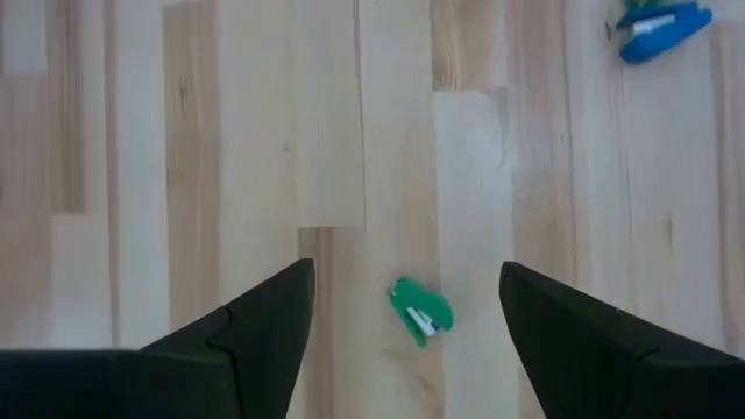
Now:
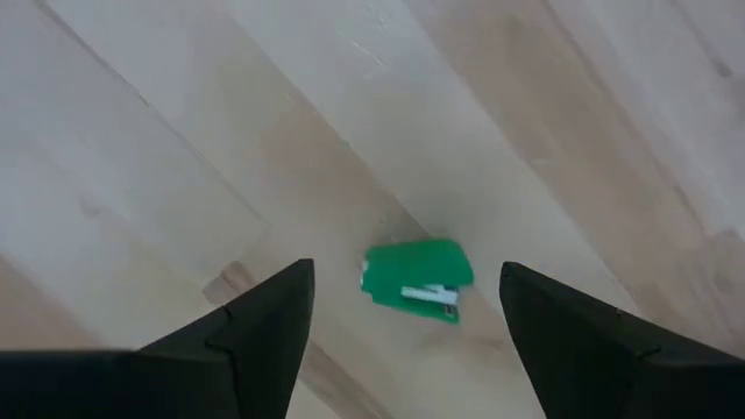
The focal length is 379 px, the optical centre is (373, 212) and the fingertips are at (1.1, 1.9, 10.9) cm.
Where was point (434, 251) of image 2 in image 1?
[437, 300]
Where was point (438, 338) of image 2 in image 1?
[403, 355]
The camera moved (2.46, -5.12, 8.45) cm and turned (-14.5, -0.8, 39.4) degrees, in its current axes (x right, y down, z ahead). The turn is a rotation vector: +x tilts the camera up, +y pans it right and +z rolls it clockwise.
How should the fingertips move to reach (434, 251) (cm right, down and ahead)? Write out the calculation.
Same point in image 1: (437, 300)
Lens distortion: small
Corrected for the turn = (437, 300) rotated by (14.5, 0.8, -39.4) degrees = (451, 148)
Parallax in y = 148 - 251 = -103 px
Pixels from centre = 148 - 212 = -64 px
Depth = (focal length * move down - pixels from centre * move ahead) / parallax = (379 * (-5.12) - (-64) * 8.45) / (-103) = (-1940.48 - (-540.8)) / (-103) = -1399.68 / (-103) = 13.6 cm
Right of the camera = (x - centre x) * depth / focal length = (434 - 373) * 13.6 / 379 = 2.2 cm
Down from the camera = (y - centre y) * depth / focal length = (251 - 212) * 13.6 / 379 = 1.4 cm
From the fingertips = (right, down, depth) - fingertips = (2.2, 1.4, 13.6) - (1.1, 1.9, 10.9) = (1.1, -0.5, 2.7) cm
Is that point where the fingertips would close? no
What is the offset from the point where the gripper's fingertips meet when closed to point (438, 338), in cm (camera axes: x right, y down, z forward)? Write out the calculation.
Same point in image 1: (403, 355)
Lens distortion: small
Corrected for the turn = (403, 355) rotated by (14.5, 0.8, -39.4) degrees = (456, 210)
Parallax in y = 210 - 338 = -128 px
Pixels from centre = 210 - 212 = -2 px
Depth = (focal length * move down - pixels from centre * move ahead) / parallax = (379 * (-5.12) - (-2) * 8.45) / (-128) = (-1940.48 - (-16.9)) / (-128) = -1923.58 / (-128) = 15.0 cm
Right of the camera = (x - centre x) * depth / focal length = (438 - 373) * 15.0 / 379 = 2.6 cm
Down from the camera = (y - centre y) * depth / focal length = (338 - 212) * 15.0 / 379 = 5.0 cm
From the fingertips = (right, down, depth) - fingertips = (2.6, 5.0, 15.0) - (1.1, 1.9, 10.9) = (1.5, 3.1, 4.1) cm
Is that point where the fingertips would close? no
